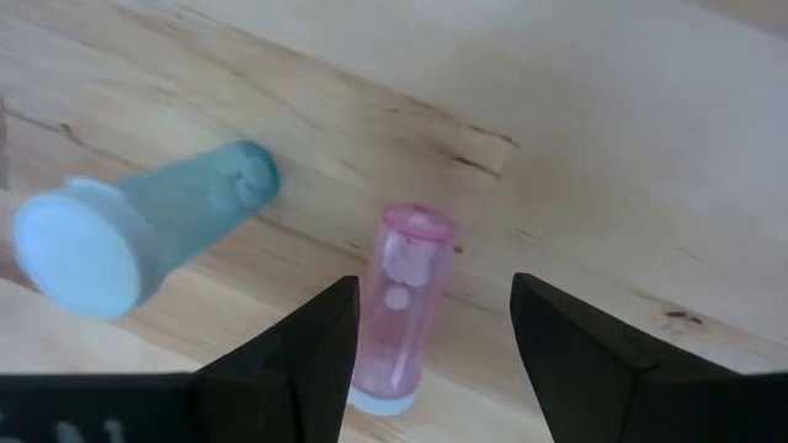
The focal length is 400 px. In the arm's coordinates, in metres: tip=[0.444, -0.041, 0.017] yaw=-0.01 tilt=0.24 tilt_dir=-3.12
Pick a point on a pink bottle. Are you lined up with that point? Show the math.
Pink bottle: pixel (404, 302)
Where the gripper would land: (444, 276)
Offset right in the picture ≈ -0.011 m
Offset up in the picture ≈ -0.007 m
Picture right, in the arm's axes = (cos(yaw), sin(yaw)) = (cos(-0.01), sin(-0.01)) = (1.000, -0.010)
Picture up, in the arm's axes = (-sin(yaw), cos(yaw)) = (0.010, 1.000)
Move = offset right × picture right + offset up × picture up = -0.011 × (1.000, -0.010) + (-0.007) × (0.010, 1.000) = (-0.011, -0.007) m
New position = tip + move = (0.444, -0.041) + (-0.011, -0.007) = (0.433, -0.048) m
Distance to move = √((-0.011)² + (-0.007)²) = 0.013 m
Lined up (within 0.02 m)? 0.013 < 0.02, so yes
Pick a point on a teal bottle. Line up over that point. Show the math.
Teal bottle: pixel (136, 234)
Where the gripper would land: (444, 276)
Offset right in the picture ≈ -0.046 m
Offset up in the picture ≈ 0.031 m
Picture right, in the arm's axes = (cos(yaw), sin(yaw)) = (cos(-0.01), sin(-0.01)) = (1.000, -0.010)
Picture up, in the arm's axes = (-sin(yaw), cos(yaw)) = (0.010, 1.000)
Move = offset right × picture right + offset up × picture up = -0.046 × (1.000, -0.010) + 0.031 × (0.010, 1.000) = (-0.046, 0.031) m
New position = tip + move = (0.444, -0.041) + (-0.046, 0.031) = (0.398, -0.010) m
Distance to move = √((-0.046)² + 0.031²) = 0.055 m
Lined up before moving (within 0.02 m)? 0.055 ≥ 0.02, so no
